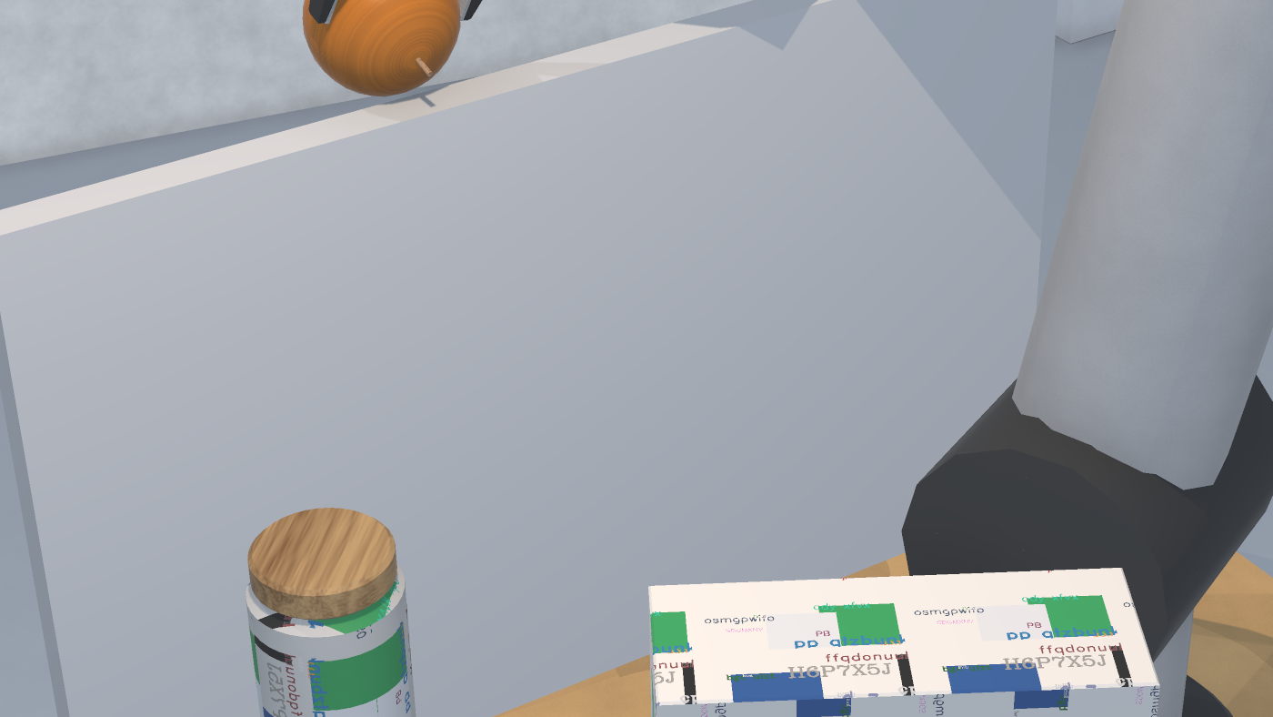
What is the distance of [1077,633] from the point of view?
0.856 m

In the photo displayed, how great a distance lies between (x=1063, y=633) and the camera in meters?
0.856

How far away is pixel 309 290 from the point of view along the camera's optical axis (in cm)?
113.1

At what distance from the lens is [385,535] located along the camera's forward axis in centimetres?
104.9

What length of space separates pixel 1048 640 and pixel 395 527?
43.6 centimetres

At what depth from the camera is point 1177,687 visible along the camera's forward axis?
1060mm

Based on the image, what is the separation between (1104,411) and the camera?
0.966m

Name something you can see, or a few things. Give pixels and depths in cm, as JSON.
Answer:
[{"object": "jar", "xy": [329, 618], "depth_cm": 102.6}]

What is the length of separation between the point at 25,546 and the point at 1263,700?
73.98 inches

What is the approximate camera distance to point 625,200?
1.200 m

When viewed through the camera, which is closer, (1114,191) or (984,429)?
(1114,191)

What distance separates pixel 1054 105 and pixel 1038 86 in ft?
7.782

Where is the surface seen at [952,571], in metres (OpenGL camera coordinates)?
(0.121, -0.082, -1.019)

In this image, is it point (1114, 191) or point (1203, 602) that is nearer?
point (1114, 191)

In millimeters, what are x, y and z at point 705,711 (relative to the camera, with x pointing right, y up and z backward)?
(22, -111, -833)

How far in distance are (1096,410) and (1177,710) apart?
0.165 metres

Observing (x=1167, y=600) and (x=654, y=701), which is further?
(x=1167, y=600)

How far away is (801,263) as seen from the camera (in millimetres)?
1276
